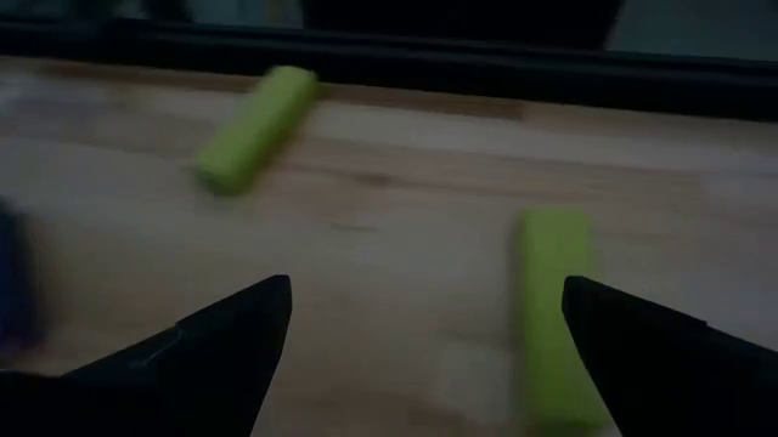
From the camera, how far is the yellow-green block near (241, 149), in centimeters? 18.0 cm
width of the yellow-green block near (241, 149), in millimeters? 25 mm
